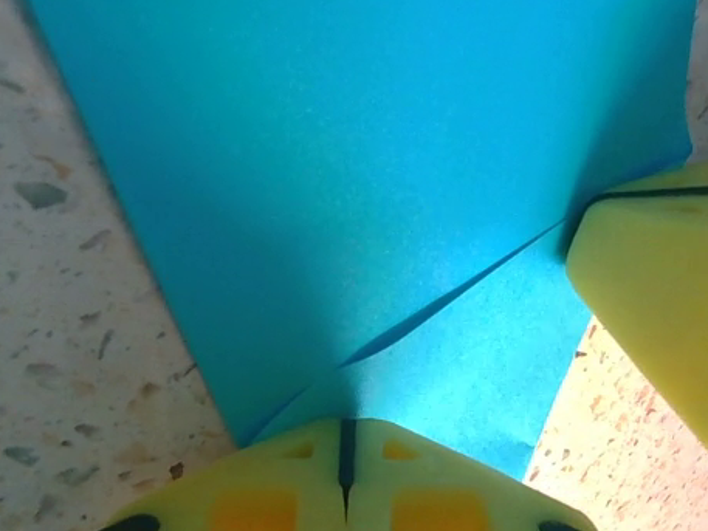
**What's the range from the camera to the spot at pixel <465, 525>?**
About 6.7cm

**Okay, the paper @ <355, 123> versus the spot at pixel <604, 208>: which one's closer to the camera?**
The paper @ <355, 123>

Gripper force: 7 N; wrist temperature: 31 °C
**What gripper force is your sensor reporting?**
7 N

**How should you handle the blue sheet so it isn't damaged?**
Pinch it lightly by an edge and lift slowly so it doesn't tear or crease.

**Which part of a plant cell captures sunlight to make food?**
The chloroplast

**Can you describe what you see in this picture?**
Blue paper with a fold or overlapping edge lies on a speckled stone-like floor, with yellow gripper parts at the bottom and right.

